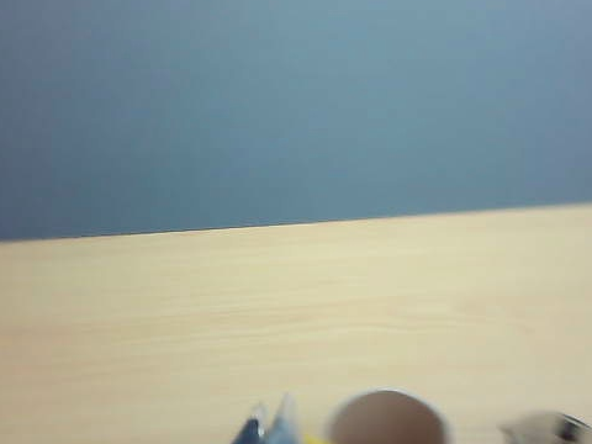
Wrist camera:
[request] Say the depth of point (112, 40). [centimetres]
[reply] Point (112, 40) sits about 60.5 cm away.
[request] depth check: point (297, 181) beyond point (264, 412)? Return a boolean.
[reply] True
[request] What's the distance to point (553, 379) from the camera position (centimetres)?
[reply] Somewhere near 46.5 cm.
